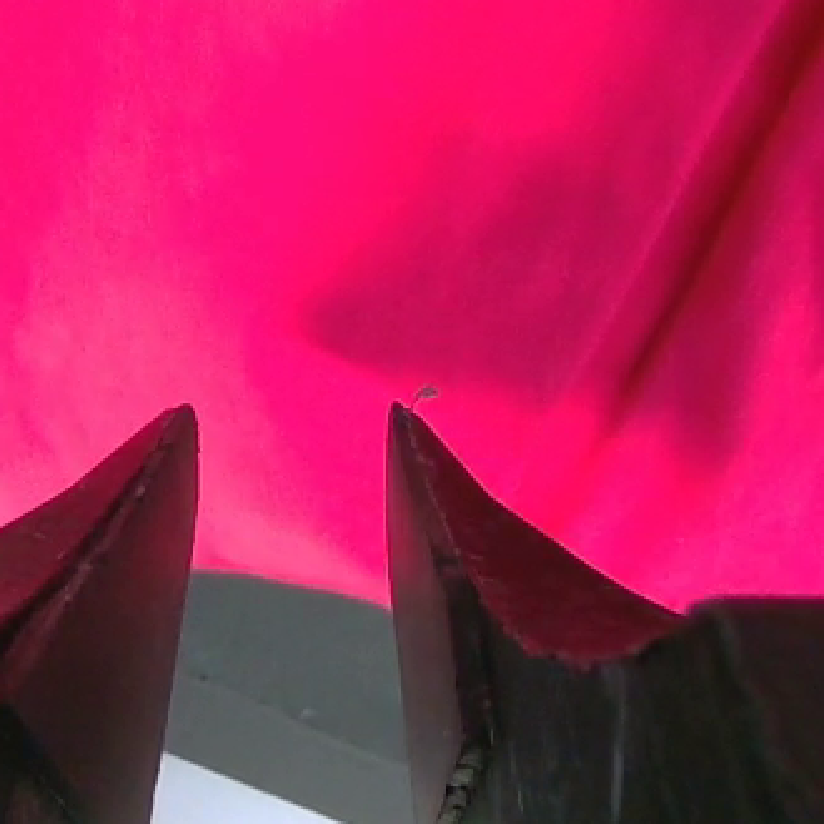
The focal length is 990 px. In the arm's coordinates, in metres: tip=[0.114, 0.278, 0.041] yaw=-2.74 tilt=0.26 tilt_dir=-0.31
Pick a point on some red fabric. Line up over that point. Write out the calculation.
Red fabric: at (617, 81)
Where the gripper would land: (320, 336)
Gap right in the image ≈ 0.040 m
Gap up in the image ≈ 0.048 m
Image right, in the arm's axes = (cos(yaw), sin(yaw)) = (cos(-2.74), sin(-2.74)) = (-0.920, -0.391)
Image up, in the arm's axes = (-sin(yaw), cos(yaw)) = (0.391, -0.920)
Move = gap right * image right + gap up * image up = 0.040 * (-0.920, -0.391) + 0.048 * (0.391, -0.920) = (-0.018, -0.060) m
Goal = tip + move = (0.114, 0.278) + (-0.018, -0.060) = (0.096, 0.218) m
Distance to move = sqrt((-0.018)^2 + (-0.060)^2) = 0.063 m
Already lined up (within 0.02 m)? 0.063 >= 0.02, so no
